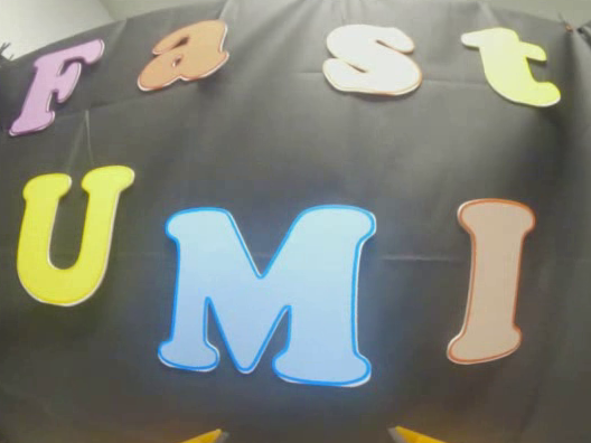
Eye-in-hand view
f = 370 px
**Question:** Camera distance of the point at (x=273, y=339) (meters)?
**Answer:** 0.494

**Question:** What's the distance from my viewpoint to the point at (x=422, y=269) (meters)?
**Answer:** 0.512

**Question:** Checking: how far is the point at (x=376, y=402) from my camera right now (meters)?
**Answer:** 0.475

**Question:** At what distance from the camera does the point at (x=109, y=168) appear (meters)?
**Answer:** 0.627

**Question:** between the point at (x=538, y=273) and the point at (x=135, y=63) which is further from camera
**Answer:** point at (x=135, y=63)

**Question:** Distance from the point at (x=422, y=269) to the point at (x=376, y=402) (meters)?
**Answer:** 0.236

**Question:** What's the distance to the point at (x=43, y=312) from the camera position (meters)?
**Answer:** 0.581

